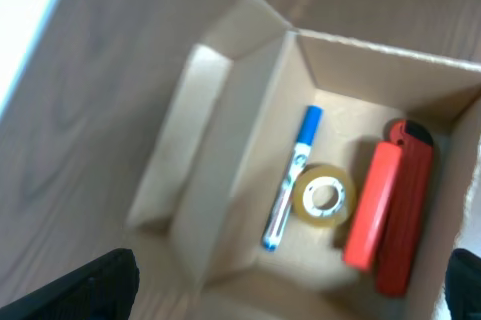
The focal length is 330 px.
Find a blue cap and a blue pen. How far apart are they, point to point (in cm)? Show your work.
Blue cap: pixel (314, 111), depth ≈ 30.8 cm
Blue pen: pixel (274, 231), depth ≈ 30.1 cm
Offset in the image plane ≈ 11.8 cm
Depth offset = 30.8 − 30.1 = 0.7 cm
Straight-line distance = √(offset in the image plane² + depth offset²) = √(11.8² + 0.7²) = 11.8 cm
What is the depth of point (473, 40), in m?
0.306
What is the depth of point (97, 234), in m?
0.351
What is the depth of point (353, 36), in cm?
33.5
